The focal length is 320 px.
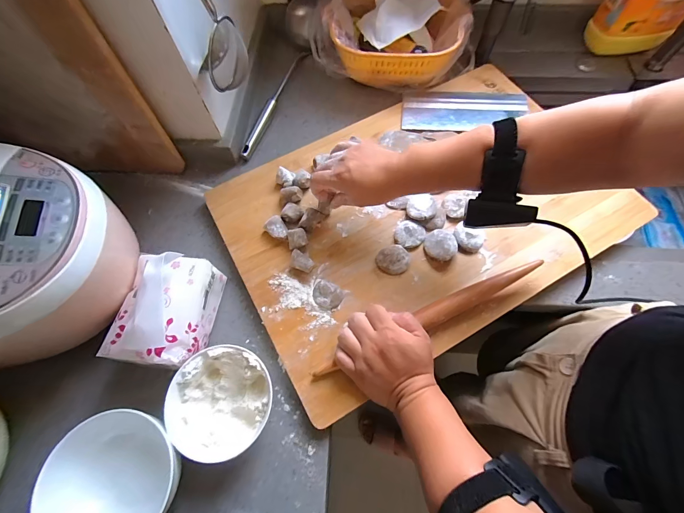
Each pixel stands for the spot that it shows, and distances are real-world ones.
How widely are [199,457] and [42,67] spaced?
0.487 metres

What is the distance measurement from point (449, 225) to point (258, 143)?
35.1cm

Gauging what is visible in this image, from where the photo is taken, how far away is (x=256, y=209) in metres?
0.484

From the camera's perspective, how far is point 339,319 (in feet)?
1.338

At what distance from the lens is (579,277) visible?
0.433 m

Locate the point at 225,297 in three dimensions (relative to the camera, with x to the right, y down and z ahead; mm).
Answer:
(-163, 57, 443)

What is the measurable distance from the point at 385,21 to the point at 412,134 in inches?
8.06

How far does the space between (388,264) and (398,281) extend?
0.086 feet

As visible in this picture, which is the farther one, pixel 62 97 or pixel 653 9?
pixel 653 9

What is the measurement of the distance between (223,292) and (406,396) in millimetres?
273

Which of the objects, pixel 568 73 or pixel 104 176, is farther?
pixel 568 73

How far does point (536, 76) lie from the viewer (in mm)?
631

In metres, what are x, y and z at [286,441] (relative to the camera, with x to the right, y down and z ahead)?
(-0.066, 0.220, 0.377)

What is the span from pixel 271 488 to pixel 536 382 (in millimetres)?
324

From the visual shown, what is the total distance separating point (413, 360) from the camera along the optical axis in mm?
344

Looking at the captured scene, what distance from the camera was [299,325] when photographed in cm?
40.8

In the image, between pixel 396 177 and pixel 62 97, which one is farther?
pixel 62 97

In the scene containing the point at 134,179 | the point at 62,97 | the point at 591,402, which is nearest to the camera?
the point at 591,402

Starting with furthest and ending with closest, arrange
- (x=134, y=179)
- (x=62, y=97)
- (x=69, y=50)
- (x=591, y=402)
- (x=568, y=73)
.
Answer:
(x=568, y=73), (x=134, y=179), (x=62, y=97), (x=69, y=50), (x=591, y=402)

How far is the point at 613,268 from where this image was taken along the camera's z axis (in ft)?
1.487

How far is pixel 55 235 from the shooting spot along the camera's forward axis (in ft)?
0.996

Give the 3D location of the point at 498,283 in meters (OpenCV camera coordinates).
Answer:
(0.199, 0.035, 0.403)

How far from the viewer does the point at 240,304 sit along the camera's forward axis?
44.2cm
